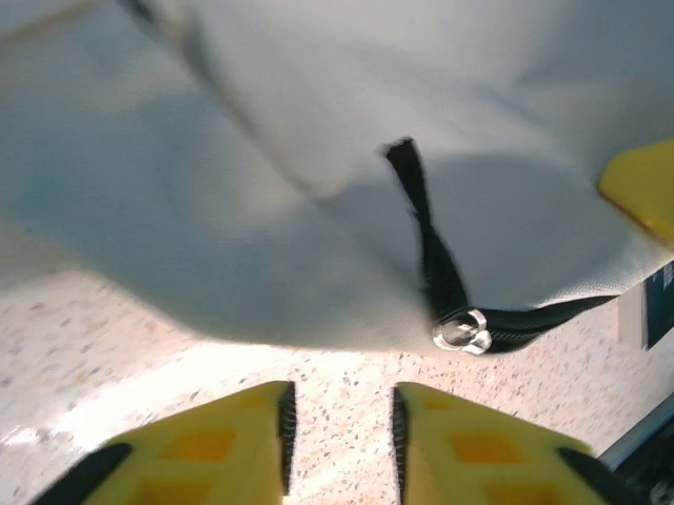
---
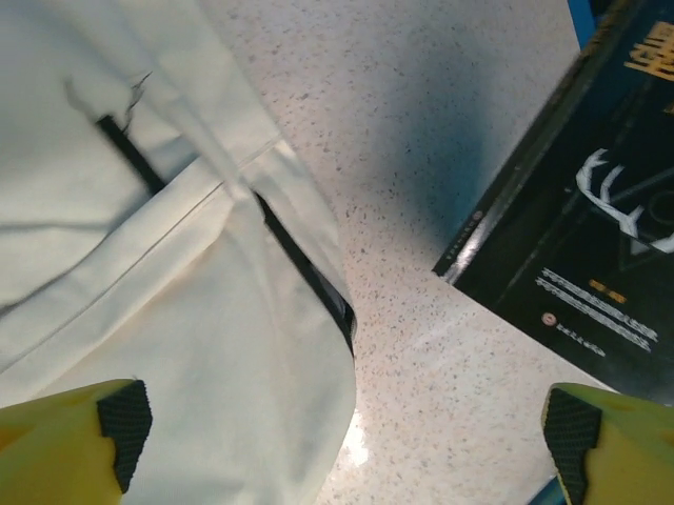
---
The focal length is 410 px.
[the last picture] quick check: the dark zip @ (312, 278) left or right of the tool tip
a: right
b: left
b
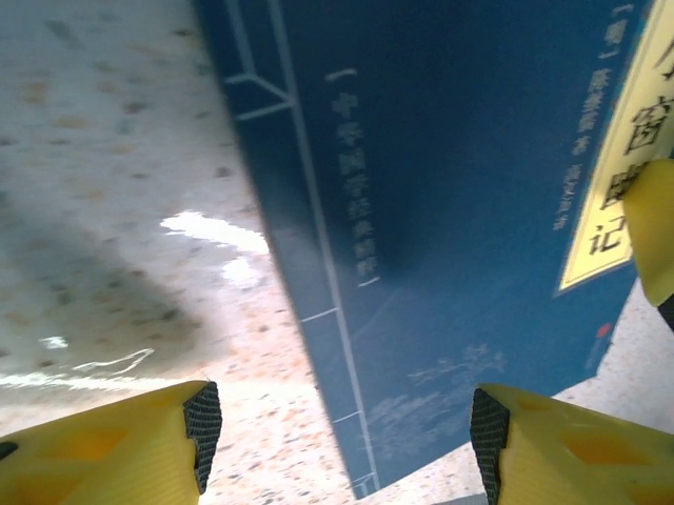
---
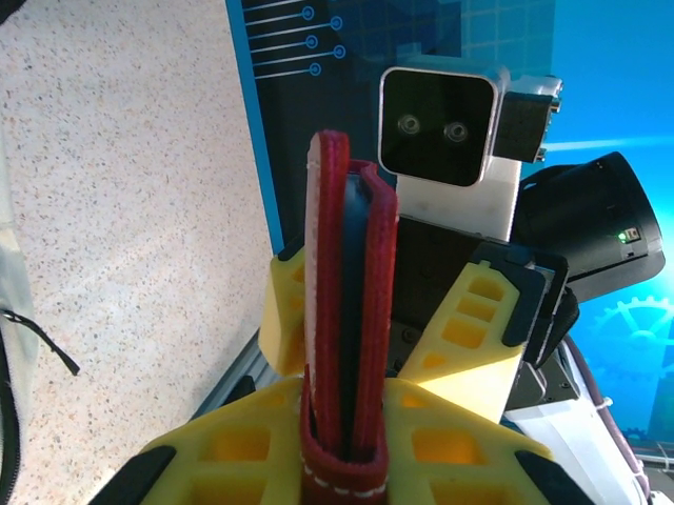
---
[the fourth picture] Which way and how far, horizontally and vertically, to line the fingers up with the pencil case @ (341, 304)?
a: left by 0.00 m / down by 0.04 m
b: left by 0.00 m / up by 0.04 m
b
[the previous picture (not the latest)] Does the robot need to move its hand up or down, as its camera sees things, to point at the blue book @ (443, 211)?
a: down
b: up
b
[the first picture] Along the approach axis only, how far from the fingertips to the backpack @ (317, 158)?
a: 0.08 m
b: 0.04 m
a
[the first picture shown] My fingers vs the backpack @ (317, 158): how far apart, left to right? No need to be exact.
Left by 0.01 m.
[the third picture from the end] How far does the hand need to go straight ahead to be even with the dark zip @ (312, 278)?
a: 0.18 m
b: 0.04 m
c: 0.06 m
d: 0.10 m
a
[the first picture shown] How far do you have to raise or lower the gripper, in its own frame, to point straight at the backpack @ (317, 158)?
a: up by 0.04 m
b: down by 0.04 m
a
